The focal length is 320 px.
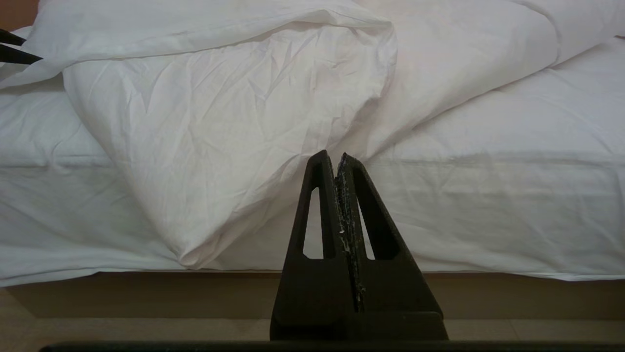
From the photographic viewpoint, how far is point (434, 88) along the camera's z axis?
16.11 inches

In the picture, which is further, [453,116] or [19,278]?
[19,278]

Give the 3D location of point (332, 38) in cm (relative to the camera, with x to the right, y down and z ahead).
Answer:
(2.5, -16.8, 38.5)

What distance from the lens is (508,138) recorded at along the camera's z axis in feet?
1.419

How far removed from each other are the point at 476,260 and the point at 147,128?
0.522 meters

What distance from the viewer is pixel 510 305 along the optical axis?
0.722 meters

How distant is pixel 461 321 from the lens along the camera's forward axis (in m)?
0.763

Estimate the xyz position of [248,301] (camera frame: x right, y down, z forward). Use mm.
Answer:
(-152, 297, 751)

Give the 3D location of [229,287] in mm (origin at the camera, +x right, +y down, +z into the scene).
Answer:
(-186, 249, 709)

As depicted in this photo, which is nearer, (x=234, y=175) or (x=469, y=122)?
(x=234, y=175)

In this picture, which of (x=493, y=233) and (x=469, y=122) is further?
(x=493, y=233)

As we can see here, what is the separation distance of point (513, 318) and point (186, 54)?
894 mm

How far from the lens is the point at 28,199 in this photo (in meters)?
0.485

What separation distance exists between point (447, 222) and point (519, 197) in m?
0.106

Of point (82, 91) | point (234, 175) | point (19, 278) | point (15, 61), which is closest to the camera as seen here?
point (234, 175)

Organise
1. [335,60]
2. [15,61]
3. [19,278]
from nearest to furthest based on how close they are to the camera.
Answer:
[335,60] → [15,61] → [19,278]

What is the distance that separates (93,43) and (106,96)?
0.131 metres

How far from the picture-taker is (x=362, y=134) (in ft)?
1.293

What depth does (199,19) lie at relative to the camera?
43.9 cm

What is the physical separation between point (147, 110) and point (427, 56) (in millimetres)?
365

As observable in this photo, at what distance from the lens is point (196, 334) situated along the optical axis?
0.763 m

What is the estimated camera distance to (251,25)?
0.407m

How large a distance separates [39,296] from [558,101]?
114.0 centimetres
